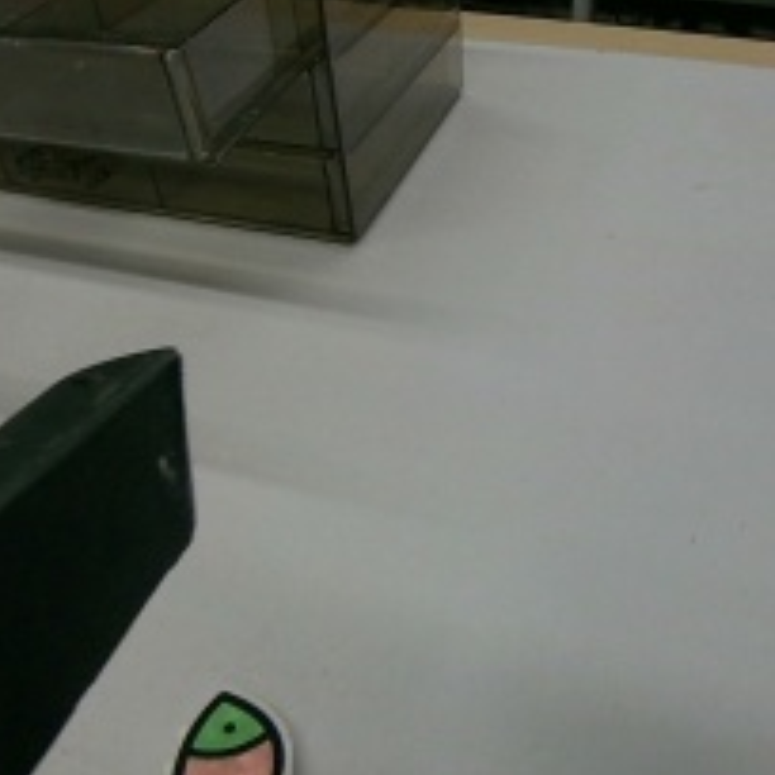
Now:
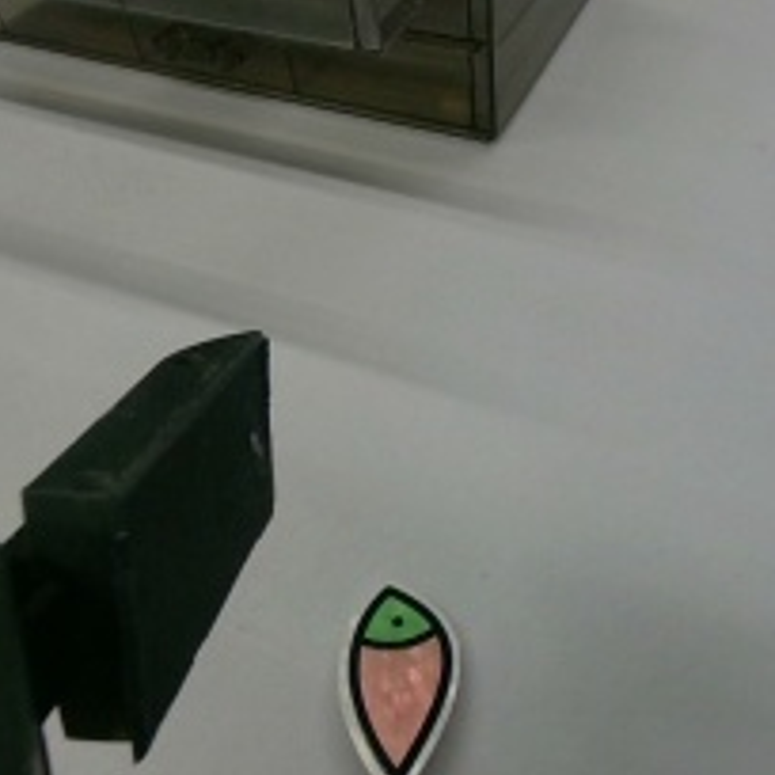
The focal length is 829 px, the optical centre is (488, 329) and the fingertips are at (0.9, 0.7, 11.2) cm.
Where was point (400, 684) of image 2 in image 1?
out of view
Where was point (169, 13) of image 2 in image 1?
[15, 134]
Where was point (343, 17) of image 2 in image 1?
[175, 129]
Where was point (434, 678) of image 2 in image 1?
out of view
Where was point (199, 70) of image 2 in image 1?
[64, 188]
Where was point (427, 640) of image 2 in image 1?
[258, 745]
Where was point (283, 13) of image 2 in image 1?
[119, 128]
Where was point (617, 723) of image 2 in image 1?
out of view
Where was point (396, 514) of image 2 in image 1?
[237, 617]
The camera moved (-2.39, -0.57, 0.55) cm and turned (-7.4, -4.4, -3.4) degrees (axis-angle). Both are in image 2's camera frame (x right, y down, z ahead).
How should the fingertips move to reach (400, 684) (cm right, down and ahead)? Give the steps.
Match in image 1: out of view, so can't triangulate
Depth by eye ≈ 16.3 cm
Right of the camera = (x − centre x) × depth ÷ focal length = (400 − 488) × 16.3 ÷ 829 = -1.7 cm
Down from the camera = (y − centre y) × depth ÷ focal length = (684 − 329) × 16.3 ÷ 829 = 7.0 cm
From the fingertips = (right, down, depth) − fingertips = (-1.7, 7.0, 16.3) − (0.9, 0.7, 11.2) = (-2.6, 6.3, 5.1) cm
If I closed now, would that point be between the fingertips? no
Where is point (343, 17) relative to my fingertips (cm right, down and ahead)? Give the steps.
Match in image 1: (175, 129)
Lens distortion: small
Without the rotation = (175, 129) rotated by (7.4, 4.4, 3.4) degrees = (250, 1)
Parallax in x = 250 − 343 = -93 px
Pixels from centre = 250 − 488 = -238 px
Depth = (focal length × move right − pixels from centre × move ahead) ÷ parallax = (829 × (-2.39) − (-238) × 0.55) ÷ (-93) = (-1981.31 − (-130.9)) ÷ (-93) = -1850.41 ÷ (-93) = 19.9 cm
Right of the camera = (x − centre x) × depth ÷ focal length = (343 − 488) × 19.9 ÷ 829 = -3.5 cm
Down from the camera = (y − centre y) × depth ÷ focal length = (17 − 329) × 19.9 ÷ 829 = -7.5 cm
From the fingertips = (right, down, depth) − fingertips = (-3.5, -7.5, 19.9) − (0.9, 0.7, 11.2) = (-4.4, -8.2, 8.7) cm
If I closed now, would that point be between the fingertips? no
